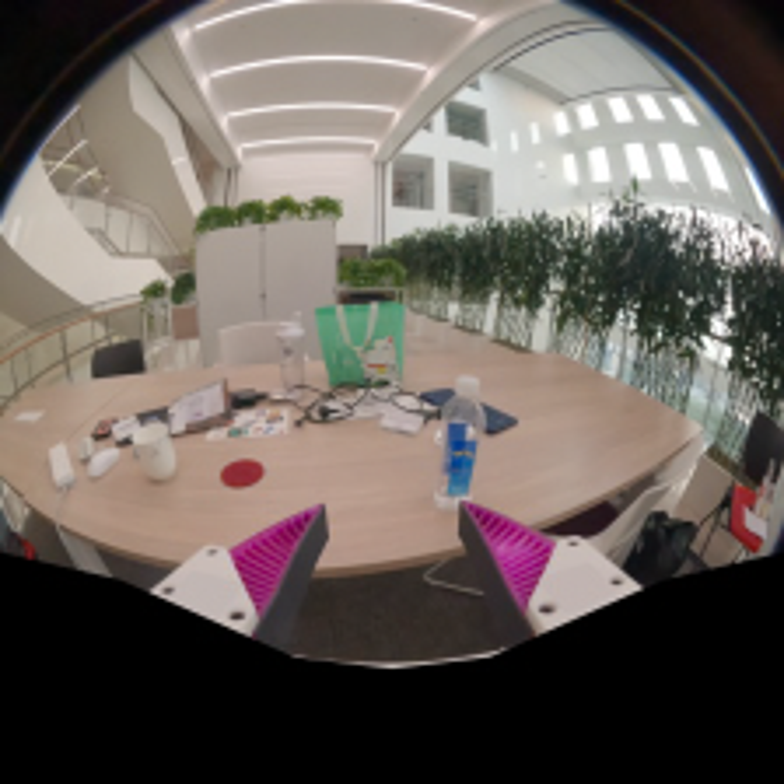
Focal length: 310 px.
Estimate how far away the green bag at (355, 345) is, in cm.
95.4
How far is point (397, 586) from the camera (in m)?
1.258
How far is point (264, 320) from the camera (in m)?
2.968
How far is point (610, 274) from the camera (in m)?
1.861
